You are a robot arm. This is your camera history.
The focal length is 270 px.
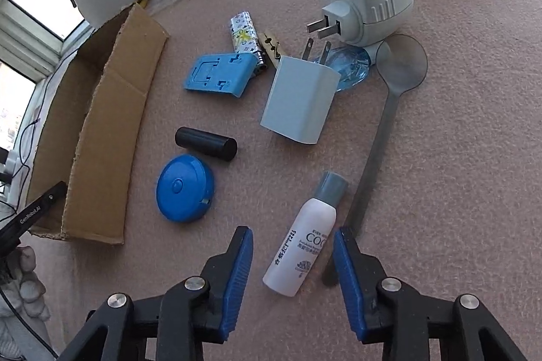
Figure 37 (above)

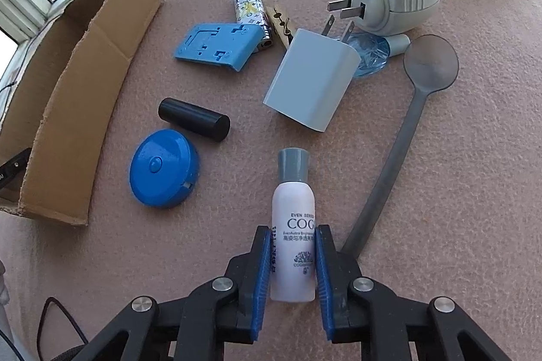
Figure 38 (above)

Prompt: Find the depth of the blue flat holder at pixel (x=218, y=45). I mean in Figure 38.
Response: 16.9 centimeters

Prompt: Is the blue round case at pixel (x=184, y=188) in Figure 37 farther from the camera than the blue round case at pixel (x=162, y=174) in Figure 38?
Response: yep

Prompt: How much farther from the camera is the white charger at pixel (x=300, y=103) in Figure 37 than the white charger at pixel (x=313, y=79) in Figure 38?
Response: 2.2 centimeters

